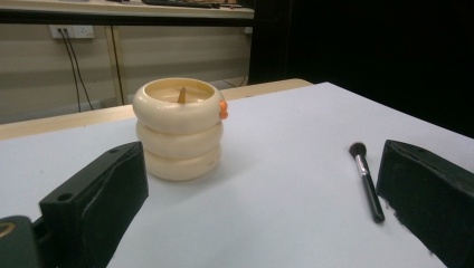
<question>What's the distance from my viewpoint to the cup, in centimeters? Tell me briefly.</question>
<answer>The cup has a depth from the camera of 24.8 cm.</answer>
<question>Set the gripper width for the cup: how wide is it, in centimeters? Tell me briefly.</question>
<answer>The real width of the cup is roughly 9.6 cm.</answer>
